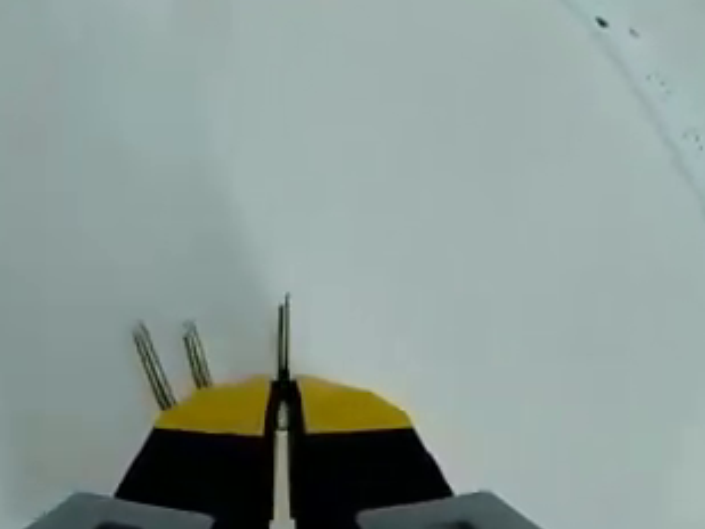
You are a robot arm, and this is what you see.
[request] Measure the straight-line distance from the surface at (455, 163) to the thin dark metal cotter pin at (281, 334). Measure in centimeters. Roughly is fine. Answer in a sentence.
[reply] From the surface at (455, 163) to the thin dark metal cotter pin at (281, 334) it is 9 cm.
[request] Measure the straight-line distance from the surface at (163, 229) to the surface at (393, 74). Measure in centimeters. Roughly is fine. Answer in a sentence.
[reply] From the surface at (163, 229) to the surface at (393, 74) it is 11 cm.
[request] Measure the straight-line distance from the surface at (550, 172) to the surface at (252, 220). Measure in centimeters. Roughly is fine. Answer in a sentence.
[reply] From the surface at (550, 172) to the surface at (252, 220) it is 13 cm.
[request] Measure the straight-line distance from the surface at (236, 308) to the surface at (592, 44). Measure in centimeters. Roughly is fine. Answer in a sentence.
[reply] From the surface at (236, 308) to the surface at (592, 44) it is 25 cm.
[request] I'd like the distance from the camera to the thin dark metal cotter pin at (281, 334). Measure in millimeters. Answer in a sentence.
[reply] The thin dark metal cotter pin at (281, 334) lies at roughly 143 mm from the camera.
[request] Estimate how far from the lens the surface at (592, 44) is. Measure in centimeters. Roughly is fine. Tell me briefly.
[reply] The surface at (592, 44) is at a depth of 24 cm.
